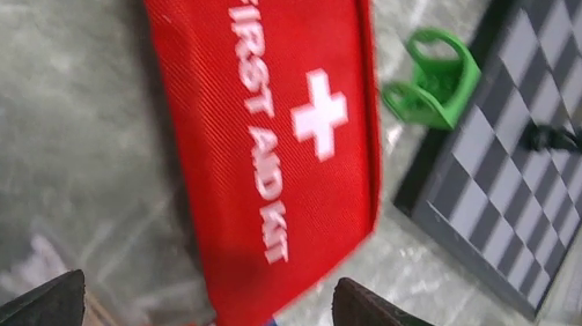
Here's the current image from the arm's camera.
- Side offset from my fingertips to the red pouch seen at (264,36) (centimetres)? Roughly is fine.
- 2 cm right
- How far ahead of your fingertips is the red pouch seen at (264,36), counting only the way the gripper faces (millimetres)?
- 81 mm
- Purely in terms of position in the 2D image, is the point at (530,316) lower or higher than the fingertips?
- lower
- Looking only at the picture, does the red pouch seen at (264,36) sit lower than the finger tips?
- no
